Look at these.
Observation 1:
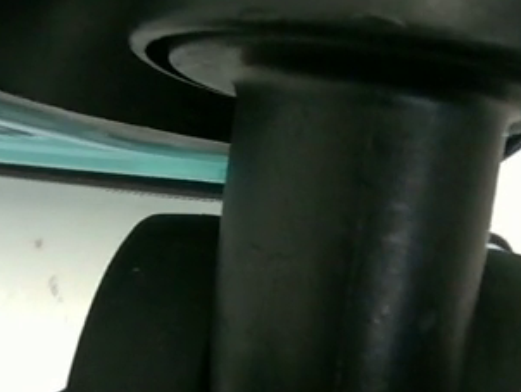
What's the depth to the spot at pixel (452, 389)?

about 65 millimeters

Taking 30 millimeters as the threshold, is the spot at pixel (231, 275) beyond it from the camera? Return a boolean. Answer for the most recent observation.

true

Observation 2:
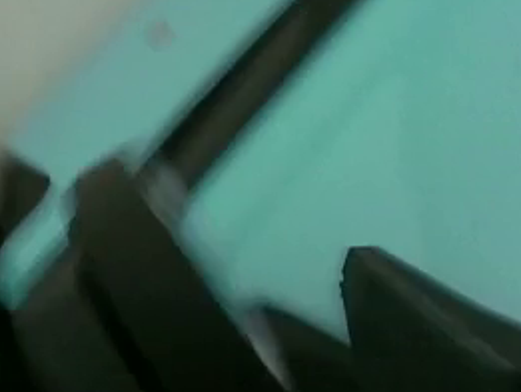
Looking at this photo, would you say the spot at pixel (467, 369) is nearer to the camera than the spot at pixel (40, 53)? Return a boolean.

true

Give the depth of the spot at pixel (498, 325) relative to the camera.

about 108 millimeters

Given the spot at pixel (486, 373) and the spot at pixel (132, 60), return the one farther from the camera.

the spot at pixel (132, 60)

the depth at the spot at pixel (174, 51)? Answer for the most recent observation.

about 280 millimeters

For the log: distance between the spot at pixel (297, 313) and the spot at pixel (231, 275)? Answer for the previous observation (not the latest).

about 8 millimeters

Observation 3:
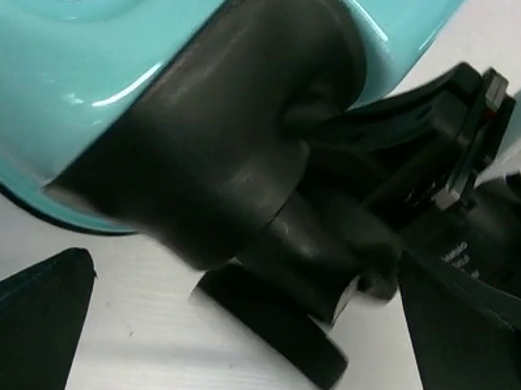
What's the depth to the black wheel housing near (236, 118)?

about 104 millimeters

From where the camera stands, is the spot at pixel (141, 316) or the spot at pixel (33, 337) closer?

the spot at pixel (33, 337)

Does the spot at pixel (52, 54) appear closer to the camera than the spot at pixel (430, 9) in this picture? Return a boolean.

true

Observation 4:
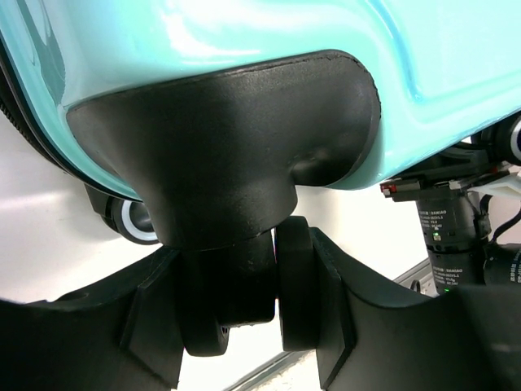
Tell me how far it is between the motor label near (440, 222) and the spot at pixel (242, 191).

about 273 millimeters

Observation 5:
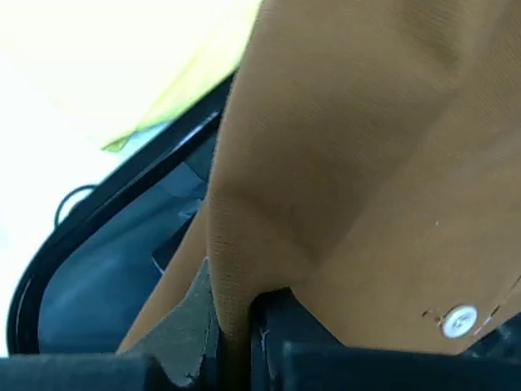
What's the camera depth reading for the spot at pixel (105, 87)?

about 428 millimeters

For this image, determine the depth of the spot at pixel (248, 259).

about 104 millimeters

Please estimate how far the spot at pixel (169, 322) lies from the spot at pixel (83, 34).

about 414 millimeters

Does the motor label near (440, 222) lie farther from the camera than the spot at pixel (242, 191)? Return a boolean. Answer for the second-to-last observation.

true

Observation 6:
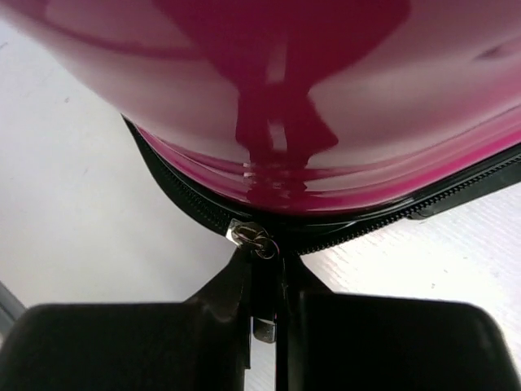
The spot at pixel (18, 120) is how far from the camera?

about 277 millimeters

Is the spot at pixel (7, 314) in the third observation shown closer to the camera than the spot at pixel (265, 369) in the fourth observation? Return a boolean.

true

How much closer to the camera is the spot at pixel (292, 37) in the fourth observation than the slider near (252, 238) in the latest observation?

56 millimeters

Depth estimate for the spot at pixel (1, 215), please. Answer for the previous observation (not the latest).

about 420 millimeters

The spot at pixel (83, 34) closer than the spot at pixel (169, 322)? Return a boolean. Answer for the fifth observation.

false

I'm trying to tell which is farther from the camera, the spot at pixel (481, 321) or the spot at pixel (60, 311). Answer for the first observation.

the spot at pixel (60, 311)

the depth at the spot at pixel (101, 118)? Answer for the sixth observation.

about 265 millimeters

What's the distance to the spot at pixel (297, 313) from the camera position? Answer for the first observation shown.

about 63 millimeters

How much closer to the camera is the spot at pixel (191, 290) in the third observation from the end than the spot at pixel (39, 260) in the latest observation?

144 millimeters

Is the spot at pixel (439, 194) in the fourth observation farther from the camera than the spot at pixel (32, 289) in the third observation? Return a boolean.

true

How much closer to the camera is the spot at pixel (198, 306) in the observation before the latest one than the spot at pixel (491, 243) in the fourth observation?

174 millimeters

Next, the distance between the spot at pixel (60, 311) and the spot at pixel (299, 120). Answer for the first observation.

about 283 millimeters

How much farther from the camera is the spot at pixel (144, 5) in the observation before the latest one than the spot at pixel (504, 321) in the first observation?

368 millimeters

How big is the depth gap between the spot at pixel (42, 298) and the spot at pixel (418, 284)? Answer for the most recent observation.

about 37 millimeters

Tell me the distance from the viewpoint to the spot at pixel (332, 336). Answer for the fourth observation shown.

about 88 millimeters

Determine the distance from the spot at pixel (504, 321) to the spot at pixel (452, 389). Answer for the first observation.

about 11 millimeters

